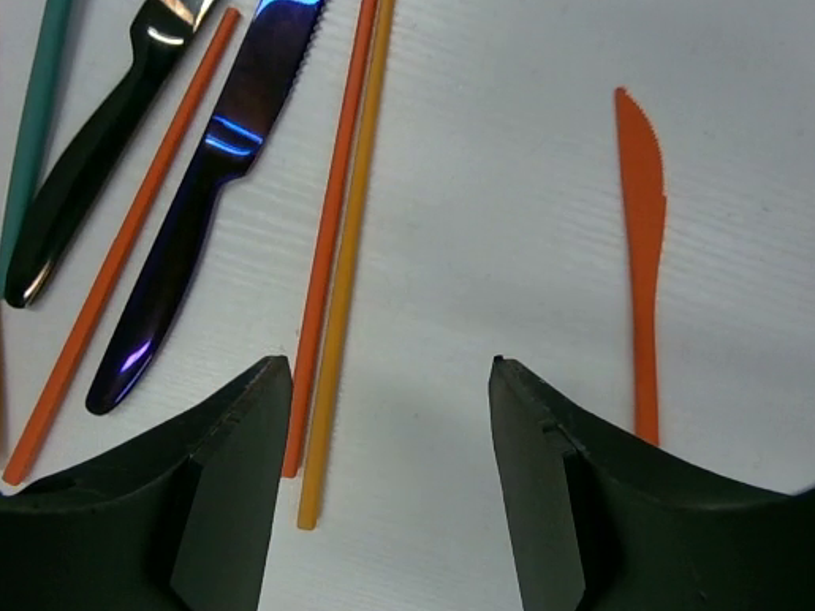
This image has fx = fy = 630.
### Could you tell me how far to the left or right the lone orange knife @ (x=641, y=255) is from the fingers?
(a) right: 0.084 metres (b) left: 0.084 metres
a

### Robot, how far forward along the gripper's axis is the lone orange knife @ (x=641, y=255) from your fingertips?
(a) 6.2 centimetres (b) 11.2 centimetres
a

